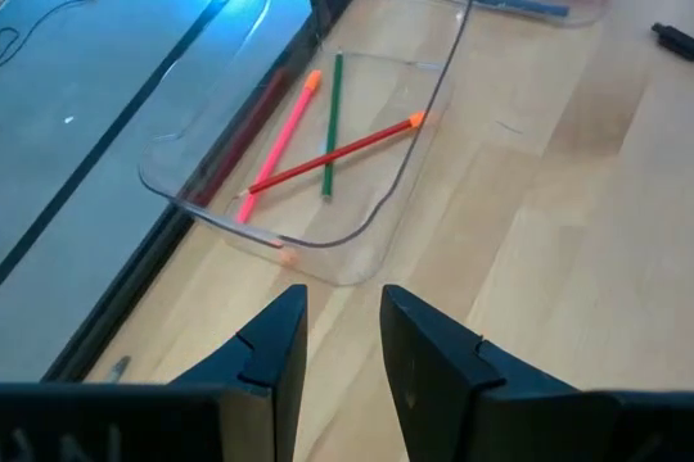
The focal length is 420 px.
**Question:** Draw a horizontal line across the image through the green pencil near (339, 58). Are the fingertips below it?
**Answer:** yes

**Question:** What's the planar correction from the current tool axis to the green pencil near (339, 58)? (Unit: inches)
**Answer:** right: 0.8 inches, up: 3.2 inches

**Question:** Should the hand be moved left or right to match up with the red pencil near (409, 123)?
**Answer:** right

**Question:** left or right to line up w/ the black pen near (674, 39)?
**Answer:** right

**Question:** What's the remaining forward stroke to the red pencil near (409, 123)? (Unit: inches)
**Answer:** 11.0 inches

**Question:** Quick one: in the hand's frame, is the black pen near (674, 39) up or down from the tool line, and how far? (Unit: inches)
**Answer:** up: 3.6 inches

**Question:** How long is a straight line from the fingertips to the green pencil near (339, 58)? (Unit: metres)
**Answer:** 0.368 metres

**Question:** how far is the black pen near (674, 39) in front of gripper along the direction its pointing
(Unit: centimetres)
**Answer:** 27.5 centimetres

